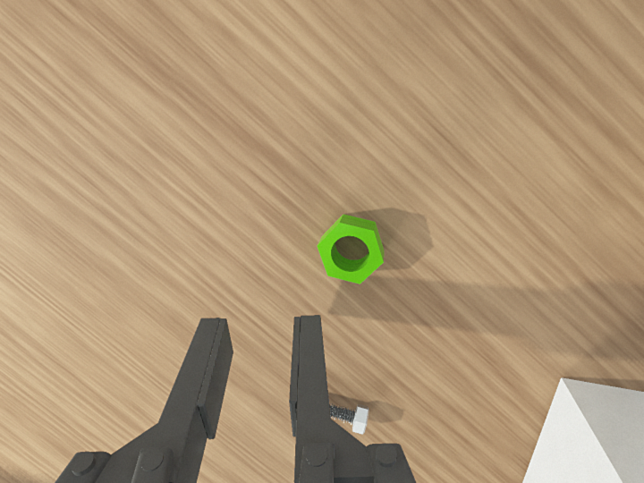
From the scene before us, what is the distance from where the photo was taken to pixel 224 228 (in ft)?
0.478

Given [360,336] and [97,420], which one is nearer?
[360,336]

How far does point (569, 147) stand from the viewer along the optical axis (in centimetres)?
11.7

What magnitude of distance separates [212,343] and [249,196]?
0.051 m

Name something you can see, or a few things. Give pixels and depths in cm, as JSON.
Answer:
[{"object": "bolt", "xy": [351, 415], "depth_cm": 15.7}, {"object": "nut", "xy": [346, 265], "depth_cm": 13.6}]

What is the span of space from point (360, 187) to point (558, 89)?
0.062 metres

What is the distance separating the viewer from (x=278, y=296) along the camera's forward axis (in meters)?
0.152

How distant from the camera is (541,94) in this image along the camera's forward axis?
0.114 m

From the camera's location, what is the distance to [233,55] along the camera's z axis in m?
0.125

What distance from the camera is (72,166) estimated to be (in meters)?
0.148

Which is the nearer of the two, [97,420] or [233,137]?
[233,137]

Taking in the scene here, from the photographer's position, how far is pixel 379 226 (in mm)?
135

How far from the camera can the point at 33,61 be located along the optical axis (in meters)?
0.137

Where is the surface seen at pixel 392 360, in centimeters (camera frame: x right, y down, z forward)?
(2.7, 4.5, 15.3)

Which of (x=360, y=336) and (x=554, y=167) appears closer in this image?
(x=554, y=167)

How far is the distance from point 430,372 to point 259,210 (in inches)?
3.47

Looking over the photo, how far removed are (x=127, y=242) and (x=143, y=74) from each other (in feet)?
0.205

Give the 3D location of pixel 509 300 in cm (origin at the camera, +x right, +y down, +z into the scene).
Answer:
(6.4, 2.0, 13.7)
